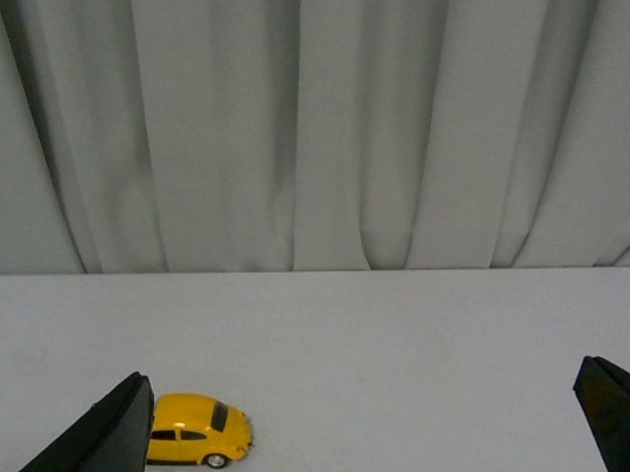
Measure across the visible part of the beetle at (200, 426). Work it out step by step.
Actual size ≈ 4.9 cm
Opposite edges: (198, 464), (203, 395)
Apparent size = √((203 − 198)² + (464 − 395)²) = 69 px
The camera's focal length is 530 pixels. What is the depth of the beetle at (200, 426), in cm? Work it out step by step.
Depth = focal length × actual size ÷ apparent size = 530 × 4.9 ÷ 69 = 37.6 cm
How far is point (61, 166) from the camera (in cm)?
53.4
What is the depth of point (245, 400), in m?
0.45
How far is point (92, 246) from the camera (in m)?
0.59
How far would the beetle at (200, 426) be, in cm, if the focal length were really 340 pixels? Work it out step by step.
Depth = focal length × actual size ÷ apparent size = 340 × 4.9 ÷ 69 = 24.1 cm
